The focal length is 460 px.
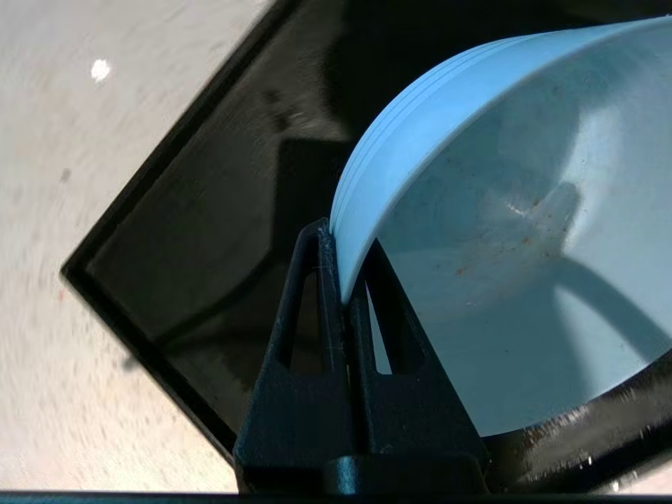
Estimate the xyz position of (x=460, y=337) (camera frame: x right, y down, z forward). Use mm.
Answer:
(46, 32, 173)

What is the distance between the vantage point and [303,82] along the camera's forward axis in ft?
0.708

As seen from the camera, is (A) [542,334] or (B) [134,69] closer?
(A) [542,334]

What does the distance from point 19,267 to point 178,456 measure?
0.155 m

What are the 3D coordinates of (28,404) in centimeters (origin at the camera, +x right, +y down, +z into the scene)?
(-20.7, 10.3, 28.6)

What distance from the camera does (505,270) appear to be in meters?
0.175

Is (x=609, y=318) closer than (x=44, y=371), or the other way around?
(x=609, y=318)

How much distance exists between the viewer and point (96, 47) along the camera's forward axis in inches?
9.22

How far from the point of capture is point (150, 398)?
267 mm

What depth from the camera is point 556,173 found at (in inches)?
6.36

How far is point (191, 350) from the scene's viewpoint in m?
0.251

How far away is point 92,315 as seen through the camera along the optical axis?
26.5 cm

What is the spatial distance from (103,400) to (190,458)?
66 millimetres

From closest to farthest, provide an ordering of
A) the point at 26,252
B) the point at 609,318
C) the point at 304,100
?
the point at 609,318 → the point at 304,100 → the point at 26,252

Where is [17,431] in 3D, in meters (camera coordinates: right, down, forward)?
(-0.220, 0.124, 0.293)

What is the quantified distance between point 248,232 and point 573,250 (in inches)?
5.71

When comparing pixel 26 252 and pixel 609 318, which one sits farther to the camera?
pixel 26 252

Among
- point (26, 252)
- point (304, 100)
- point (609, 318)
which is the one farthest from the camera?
point (26, 252)

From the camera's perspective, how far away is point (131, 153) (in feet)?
0.788

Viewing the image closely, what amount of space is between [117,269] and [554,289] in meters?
0.219

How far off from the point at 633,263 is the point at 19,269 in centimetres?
31.7

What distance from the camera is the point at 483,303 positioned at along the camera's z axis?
0.176 m

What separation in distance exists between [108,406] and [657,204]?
0.295 metres
